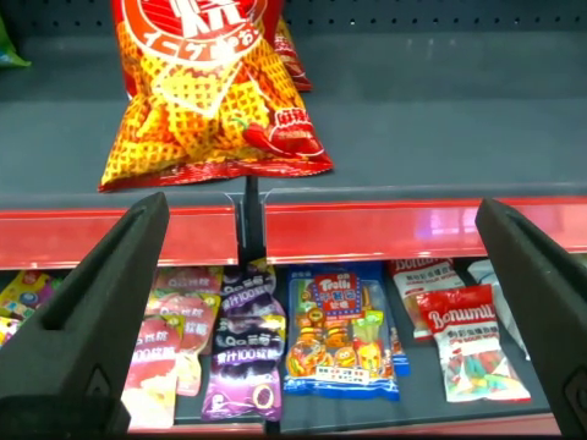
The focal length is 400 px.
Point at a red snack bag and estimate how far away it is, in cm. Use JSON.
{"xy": [457, 309], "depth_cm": 65.3}
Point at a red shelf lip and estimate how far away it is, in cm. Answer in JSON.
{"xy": [354, 231], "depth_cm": 26.6}
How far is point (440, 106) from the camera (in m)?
0.351
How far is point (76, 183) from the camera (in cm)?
27.2
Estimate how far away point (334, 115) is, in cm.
33.9
